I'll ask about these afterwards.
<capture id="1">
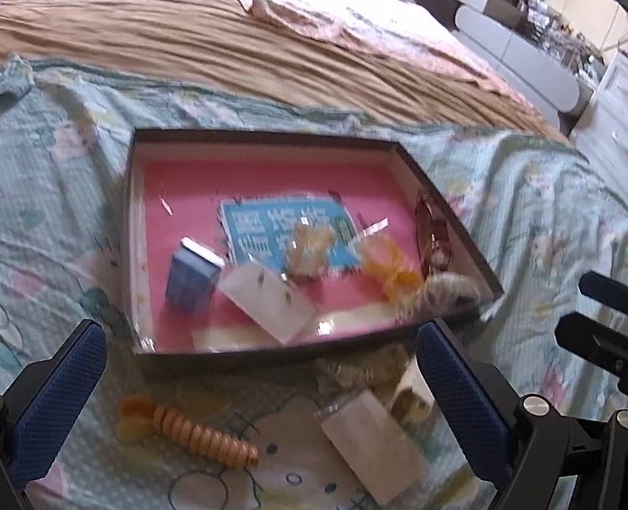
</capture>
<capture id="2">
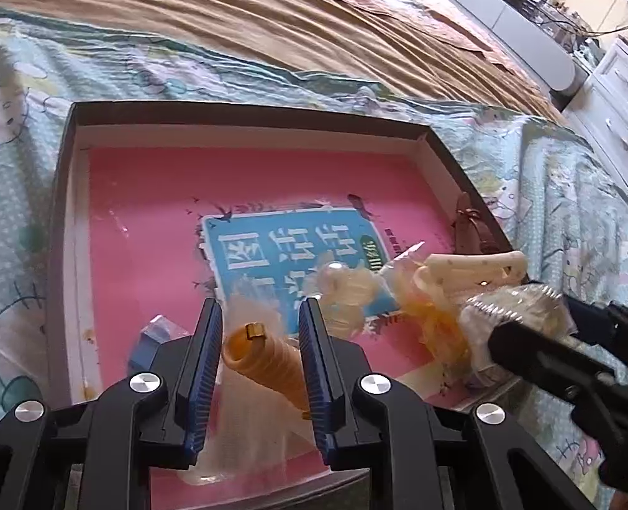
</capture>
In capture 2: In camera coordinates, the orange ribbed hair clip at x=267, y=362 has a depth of 5 in.
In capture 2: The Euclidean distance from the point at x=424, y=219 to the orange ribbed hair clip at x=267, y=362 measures 9 in.
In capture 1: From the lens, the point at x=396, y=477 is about 8 in away.
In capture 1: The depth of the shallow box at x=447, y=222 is 15 in.
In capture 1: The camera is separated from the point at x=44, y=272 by 9 in.
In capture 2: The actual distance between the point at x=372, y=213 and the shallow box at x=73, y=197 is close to 8 in.
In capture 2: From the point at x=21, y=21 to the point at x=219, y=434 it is 18 in.
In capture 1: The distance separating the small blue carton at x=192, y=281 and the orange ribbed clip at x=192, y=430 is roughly 4 in.
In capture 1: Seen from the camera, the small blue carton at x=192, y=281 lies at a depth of 9 in.
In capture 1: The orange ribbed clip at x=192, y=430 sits 7 in from the camera.
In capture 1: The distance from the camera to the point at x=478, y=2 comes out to 71 in.
